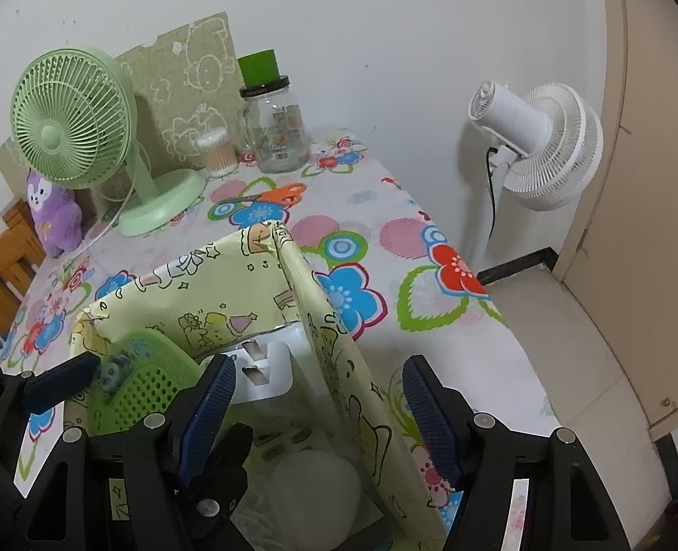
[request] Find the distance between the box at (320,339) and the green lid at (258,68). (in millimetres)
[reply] 369 millimetres
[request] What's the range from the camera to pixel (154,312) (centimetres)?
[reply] 16.9 centimetres
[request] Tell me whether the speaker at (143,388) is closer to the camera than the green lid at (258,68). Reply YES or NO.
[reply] YES
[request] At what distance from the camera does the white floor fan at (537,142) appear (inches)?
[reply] 17.2 inches
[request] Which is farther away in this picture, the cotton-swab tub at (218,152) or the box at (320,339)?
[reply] The cotton-swab tub
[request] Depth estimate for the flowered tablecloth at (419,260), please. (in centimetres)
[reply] 27.1 centimetres
